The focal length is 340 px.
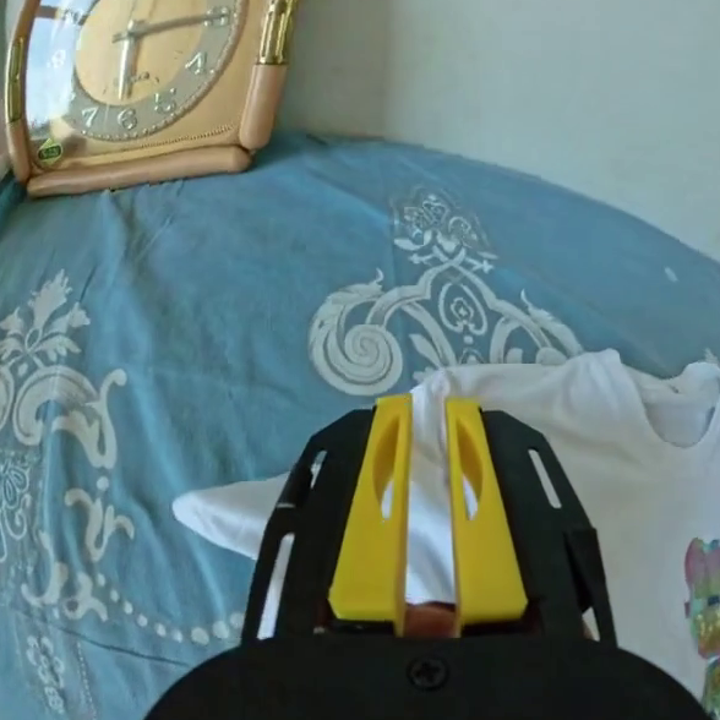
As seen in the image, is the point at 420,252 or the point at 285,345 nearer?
the point at 285,345

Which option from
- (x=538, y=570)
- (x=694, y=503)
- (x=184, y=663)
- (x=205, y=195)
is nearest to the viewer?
(x=538, y=570)

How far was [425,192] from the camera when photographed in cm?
52.5

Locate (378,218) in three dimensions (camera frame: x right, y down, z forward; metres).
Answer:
(0.021, -0.200, 0.473)

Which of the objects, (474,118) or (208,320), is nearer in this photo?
(208,320)

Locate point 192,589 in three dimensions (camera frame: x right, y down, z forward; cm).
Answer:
(-14.6, 17.7, 22.8)

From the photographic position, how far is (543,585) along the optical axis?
5.2 centimetres

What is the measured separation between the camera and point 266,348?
34.9cm

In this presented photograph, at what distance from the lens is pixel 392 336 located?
0.372 m

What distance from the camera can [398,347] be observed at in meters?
0.366

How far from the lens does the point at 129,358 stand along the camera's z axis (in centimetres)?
33.0

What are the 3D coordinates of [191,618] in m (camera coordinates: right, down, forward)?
(-0.148, 0.198, 0.214)

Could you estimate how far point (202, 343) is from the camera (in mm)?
346

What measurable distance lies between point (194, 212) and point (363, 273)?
26.6 centimetres

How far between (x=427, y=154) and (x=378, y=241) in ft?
0.996

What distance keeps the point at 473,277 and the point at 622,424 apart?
26.6 centimetres

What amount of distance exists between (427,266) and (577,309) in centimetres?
22.7

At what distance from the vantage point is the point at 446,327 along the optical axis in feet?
1.269

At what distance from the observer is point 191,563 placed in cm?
23.9

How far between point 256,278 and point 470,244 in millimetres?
293

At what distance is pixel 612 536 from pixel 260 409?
38.0 centimetres

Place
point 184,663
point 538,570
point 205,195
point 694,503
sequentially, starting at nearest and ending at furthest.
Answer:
point 538,570, point 184,663, point 694,503, point 205,195

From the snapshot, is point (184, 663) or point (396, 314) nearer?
point (184, 663)
